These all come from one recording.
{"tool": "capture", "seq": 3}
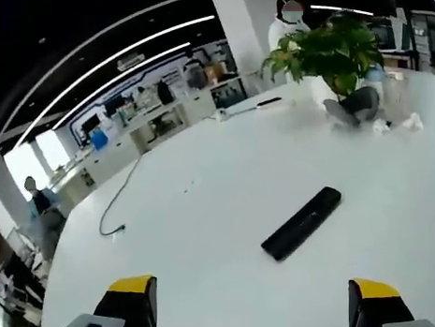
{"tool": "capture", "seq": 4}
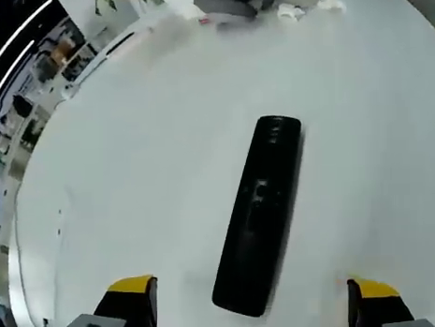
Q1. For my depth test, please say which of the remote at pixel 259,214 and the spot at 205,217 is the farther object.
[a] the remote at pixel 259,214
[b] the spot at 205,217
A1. [b]

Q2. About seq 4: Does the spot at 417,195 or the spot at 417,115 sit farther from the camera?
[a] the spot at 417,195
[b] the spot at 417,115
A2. [b]

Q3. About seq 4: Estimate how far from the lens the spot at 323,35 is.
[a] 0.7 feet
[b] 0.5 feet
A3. [a]

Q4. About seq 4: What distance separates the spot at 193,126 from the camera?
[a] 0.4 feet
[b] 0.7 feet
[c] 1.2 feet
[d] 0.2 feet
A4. [b]

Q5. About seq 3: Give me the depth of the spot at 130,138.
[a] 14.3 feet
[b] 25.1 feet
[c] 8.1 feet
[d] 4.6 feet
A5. [c]

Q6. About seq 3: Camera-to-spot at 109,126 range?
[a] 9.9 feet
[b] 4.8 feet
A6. [a]

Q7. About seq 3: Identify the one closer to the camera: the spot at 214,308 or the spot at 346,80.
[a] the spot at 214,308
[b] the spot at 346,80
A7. [a]

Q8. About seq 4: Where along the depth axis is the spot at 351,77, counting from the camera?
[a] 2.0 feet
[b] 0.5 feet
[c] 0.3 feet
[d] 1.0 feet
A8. [b]

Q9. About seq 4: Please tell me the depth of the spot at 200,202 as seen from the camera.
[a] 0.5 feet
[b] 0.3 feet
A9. [a]

